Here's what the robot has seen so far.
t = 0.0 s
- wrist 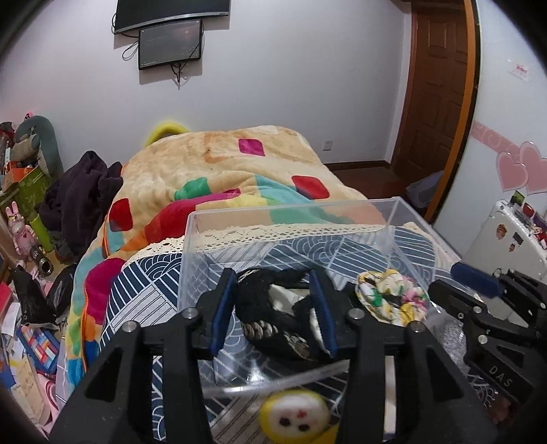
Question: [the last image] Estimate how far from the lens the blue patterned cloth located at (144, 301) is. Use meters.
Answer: 0.182 meters.

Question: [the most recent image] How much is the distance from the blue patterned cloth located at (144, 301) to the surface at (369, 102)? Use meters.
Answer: 2.078 meters.

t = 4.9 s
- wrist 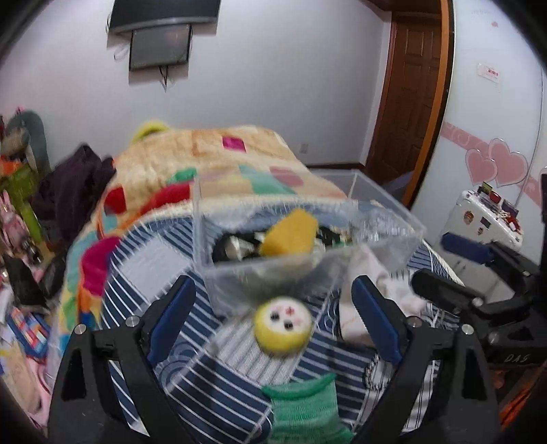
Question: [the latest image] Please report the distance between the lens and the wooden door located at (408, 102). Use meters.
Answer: 1.466 meters.

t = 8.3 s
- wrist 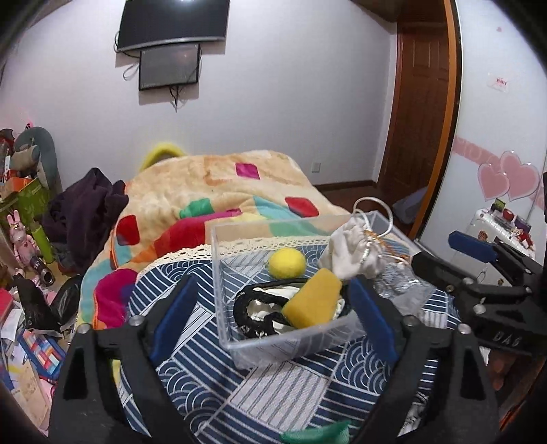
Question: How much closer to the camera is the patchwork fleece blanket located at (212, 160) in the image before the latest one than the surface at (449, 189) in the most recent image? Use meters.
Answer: 0.356 meters.

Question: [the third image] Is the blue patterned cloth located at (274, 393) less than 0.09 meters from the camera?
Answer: No.

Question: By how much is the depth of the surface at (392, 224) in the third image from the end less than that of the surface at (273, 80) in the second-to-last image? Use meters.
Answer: 1.084 meters.

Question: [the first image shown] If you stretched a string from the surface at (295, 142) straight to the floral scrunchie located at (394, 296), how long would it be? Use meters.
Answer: 0.672 meters.

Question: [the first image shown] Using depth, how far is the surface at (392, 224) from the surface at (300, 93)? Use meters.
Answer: 1.446 meters.

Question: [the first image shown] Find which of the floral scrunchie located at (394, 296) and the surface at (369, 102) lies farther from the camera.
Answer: The surface at (369, 102).

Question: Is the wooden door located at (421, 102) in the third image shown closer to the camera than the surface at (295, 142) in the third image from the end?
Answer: No.

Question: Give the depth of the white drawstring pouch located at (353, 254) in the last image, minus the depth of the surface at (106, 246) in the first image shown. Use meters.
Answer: -0.184 meters.

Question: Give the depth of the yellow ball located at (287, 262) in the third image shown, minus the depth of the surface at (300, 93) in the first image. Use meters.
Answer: -1.083 meters.

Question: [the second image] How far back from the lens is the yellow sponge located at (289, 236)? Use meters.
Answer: 0.181 meters.

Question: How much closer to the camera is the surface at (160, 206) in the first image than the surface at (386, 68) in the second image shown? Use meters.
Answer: 1.044 meters.

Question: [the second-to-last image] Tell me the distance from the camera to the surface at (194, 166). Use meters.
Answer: 0.552 meters.

